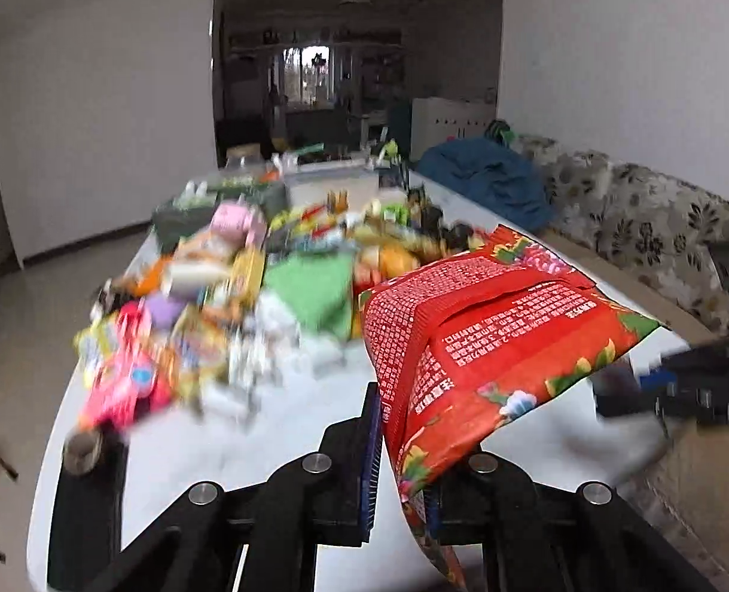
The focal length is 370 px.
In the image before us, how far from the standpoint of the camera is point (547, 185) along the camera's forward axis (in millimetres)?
1701

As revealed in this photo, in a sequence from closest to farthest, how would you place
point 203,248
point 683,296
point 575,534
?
1. point 575,534
2. point 203,248
3. point 683,296

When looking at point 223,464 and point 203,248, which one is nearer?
point 223,464

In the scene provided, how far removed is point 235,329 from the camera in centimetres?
38.3

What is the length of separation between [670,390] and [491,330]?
0.158m

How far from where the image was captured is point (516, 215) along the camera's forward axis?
1531 mm

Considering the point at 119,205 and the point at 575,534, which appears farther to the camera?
the point at 119,205

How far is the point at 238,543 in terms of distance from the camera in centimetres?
6.5

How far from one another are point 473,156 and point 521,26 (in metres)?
1.101

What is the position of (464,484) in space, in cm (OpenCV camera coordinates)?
(2.2, 4.2, 7.2)

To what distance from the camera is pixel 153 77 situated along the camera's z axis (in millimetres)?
2307

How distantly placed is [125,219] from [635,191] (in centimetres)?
371.9

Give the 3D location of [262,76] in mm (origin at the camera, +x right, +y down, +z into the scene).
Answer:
(-1458, -2975, 4245)

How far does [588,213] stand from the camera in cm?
146.4

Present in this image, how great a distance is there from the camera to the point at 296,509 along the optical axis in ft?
0.206

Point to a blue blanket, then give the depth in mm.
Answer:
(482,174), 1604 mm

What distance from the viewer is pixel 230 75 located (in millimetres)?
4033

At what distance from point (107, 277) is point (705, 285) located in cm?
339.0

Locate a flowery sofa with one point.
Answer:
(638, 216)
